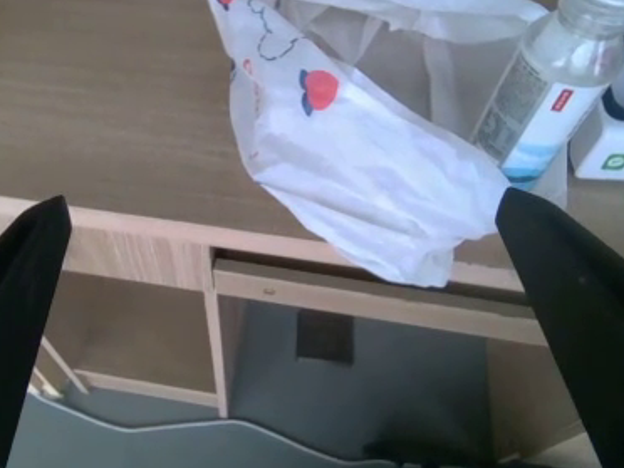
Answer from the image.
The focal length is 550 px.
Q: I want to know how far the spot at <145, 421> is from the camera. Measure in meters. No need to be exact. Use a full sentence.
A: The spot at <145, 421> has a depth from the camera of 0.99 metres.
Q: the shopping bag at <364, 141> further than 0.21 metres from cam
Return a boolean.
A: true
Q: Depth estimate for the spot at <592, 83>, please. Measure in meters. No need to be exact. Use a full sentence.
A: The photo places the spot at <592, 83> at a depth of 0.33 metres.
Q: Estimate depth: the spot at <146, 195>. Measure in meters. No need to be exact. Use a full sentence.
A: Seen from the camera, the spot at <146, 195> lies at a depth of 0.43 metres.
